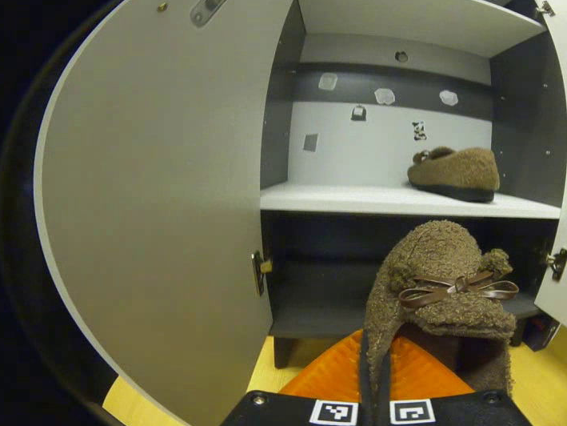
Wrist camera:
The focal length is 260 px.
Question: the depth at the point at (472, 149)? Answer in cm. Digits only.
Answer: 28.0

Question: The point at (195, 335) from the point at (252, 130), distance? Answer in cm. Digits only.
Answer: 22.3

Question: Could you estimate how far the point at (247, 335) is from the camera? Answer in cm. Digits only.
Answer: 24.5

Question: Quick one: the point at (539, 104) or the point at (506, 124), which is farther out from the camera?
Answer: point at (506, 124)

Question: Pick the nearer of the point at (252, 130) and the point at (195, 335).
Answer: point at (195, 335)

